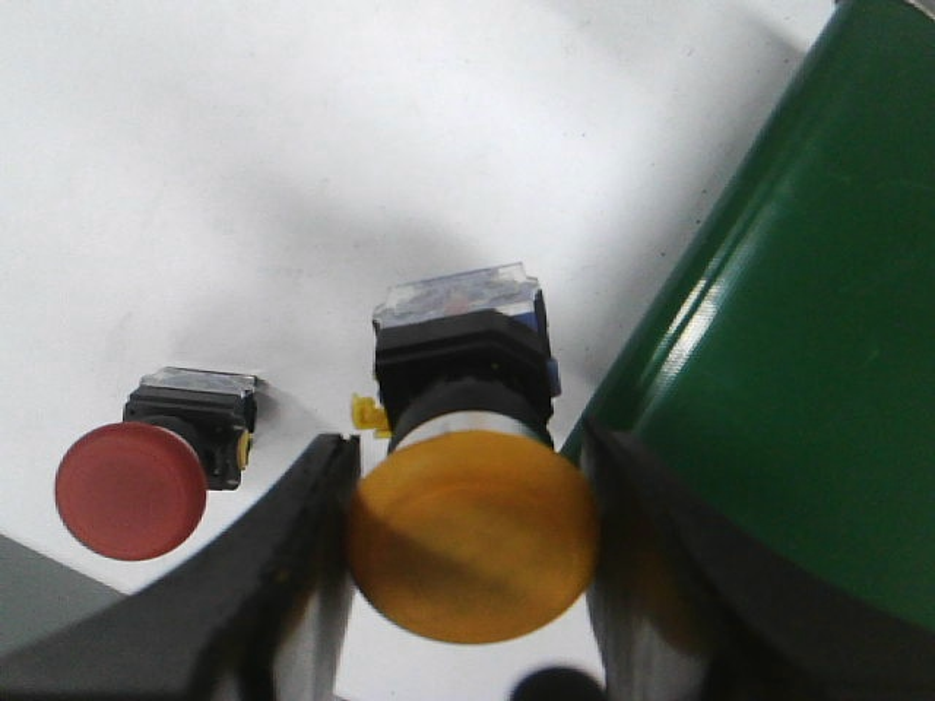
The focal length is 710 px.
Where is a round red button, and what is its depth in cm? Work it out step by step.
Position in the image: (132, 485)
Endpoints: (56, 491), (205, 491)
Size in pixels = 205 - 56 = 149 px
Physical size: about 3.7 cm
Depth = focal length * physical size / size in pixels = 710 * 3.7 / 149 = 17.6 cm
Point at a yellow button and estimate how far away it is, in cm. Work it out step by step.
Position in the image: (472, 526)
Endpoints: (348, 536), (598, 536)
Size in pixels = 598 - 348 = 250 px
Physical size: about 3.7 cm
Depth = focal length * physical size / size in pixels = 710 * 3.7 / 250 = 10.5 cm
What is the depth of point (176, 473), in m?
0.188
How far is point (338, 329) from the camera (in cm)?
26.0
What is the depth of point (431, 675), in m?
0.287
